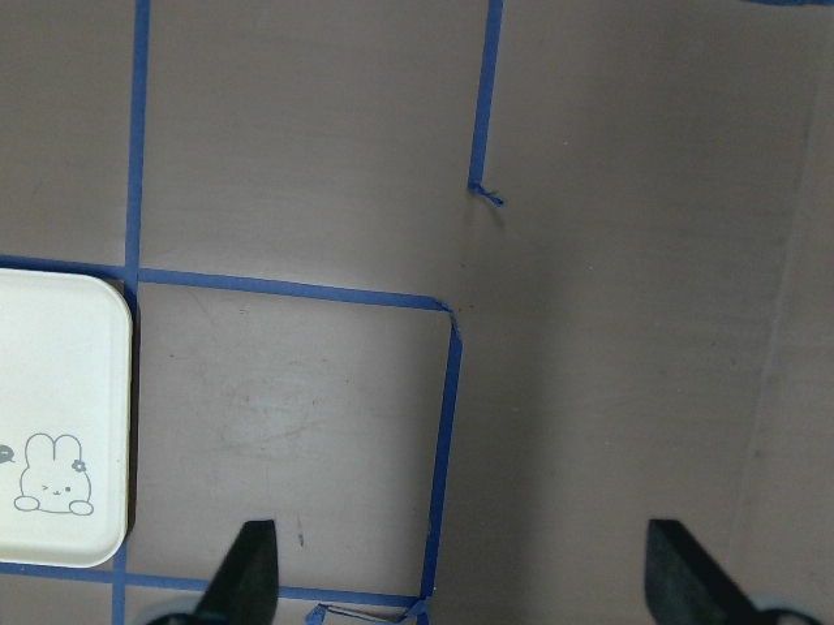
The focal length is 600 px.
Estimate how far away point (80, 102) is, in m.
0.42
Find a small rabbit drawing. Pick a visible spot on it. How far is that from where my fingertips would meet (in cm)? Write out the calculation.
Where the fingertips would meet: pixel (467, 531), depth ~ 16.0 cm
Small rabbit drawing: pixel (54, 478), depth ~ 45.8 cm
Forward = object depth - fingertip depth = 45.8 - 16.0 = 29.8 cm
Right of the fingertips ~ -29.0 cm
Down from the fingertips ~ 6.7 cm
Total distance = sqrt(forward**2 + right**2 + down**2) = sqrt(29.8**2 + (-29.0)**2 + 6.7**2) = 42.1 cm
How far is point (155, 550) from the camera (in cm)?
47.0
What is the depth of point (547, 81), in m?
0.43
